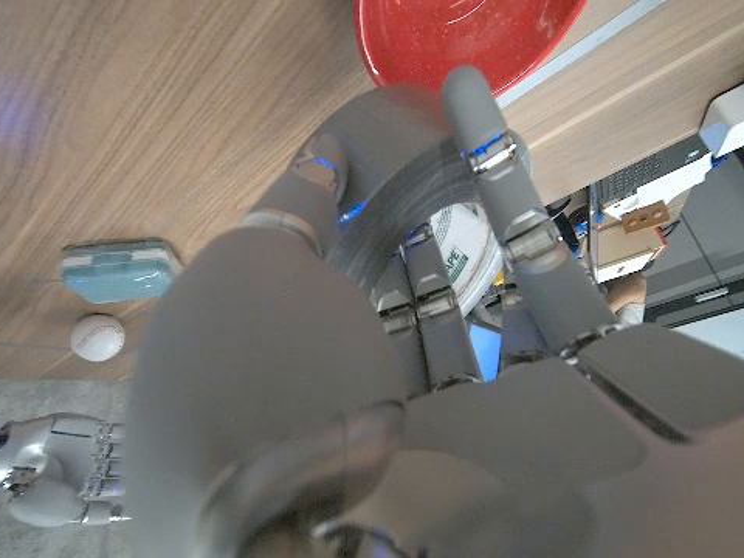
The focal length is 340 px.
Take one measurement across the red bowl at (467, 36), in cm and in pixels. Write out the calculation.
Real size ~ 14.3 cm
Edge pixels: (360, 48), (555, 48)
Apparent size = 555 - 360 = 195 px
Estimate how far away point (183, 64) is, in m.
0.27
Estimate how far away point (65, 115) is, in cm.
28.4
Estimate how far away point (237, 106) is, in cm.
30.9
